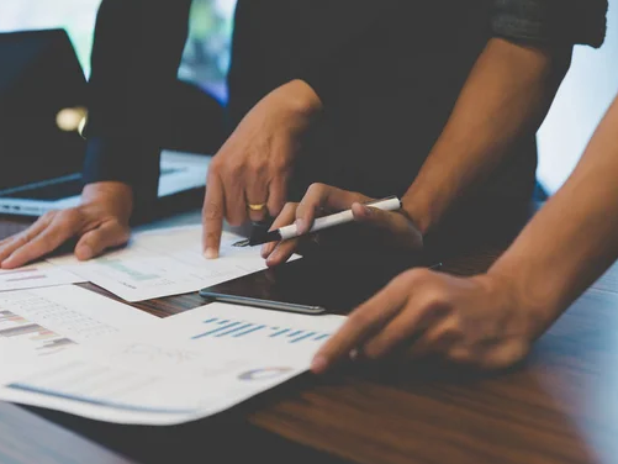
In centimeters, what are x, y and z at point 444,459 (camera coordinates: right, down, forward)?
(9, 15, 48)

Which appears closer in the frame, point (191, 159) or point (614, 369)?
point (614, 369)

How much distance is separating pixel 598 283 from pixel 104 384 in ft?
1.98

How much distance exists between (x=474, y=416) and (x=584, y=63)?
1810 mm

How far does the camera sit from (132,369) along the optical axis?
0.59 m

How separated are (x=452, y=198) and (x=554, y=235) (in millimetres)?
399

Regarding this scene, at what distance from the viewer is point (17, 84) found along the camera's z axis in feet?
4.66

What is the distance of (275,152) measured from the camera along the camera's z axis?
3.45ft

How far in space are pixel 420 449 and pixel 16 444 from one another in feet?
0.91

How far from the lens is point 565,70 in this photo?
110cm

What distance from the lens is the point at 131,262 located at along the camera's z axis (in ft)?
3.18

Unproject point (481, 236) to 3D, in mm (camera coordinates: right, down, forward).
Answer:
(258, 6, 1130)

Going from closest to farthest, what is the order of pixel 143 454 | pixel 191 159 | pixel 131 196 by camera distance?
pixel 143 454, pixel 131 196, pixel 191 159

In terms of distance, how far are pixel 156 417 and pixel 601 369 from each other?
0.37 metres

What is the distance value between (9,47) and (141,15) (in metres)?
0.31

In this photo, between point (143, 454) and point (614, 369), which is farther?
point (614, 369)

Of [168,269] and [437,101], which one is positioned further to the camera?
[437,101]

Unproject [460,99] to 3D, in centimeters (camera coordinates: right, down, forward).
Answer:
(22, -19, 108)

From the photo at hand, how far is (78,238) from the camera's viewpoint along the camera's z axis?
3.45ft

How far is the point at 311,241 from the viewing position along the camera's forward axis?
99cm

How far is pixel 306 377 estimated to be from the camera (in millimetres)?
596

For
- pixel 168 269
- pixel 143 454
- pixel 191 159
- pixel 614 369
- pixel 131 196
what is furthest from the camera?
pixel 191 159

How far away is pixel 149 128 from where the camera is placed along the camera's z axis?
4.30 feet
